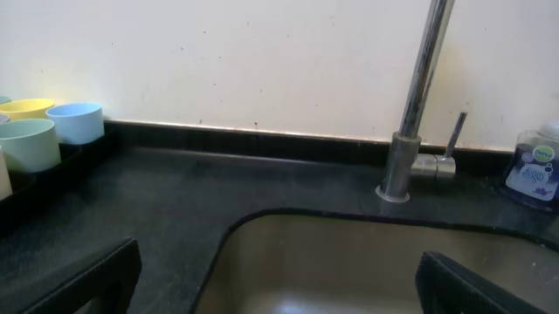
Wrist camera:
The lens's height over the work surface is 24 cm.
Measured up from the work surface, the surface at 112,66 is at 14 cm.
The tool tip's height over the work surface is 16 cm.
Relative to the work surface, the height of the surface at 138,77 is 12 cm.
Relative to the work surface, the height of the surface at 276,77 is 14 cm.
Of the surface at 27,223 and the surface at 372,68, the surface at 27,223 is lower.
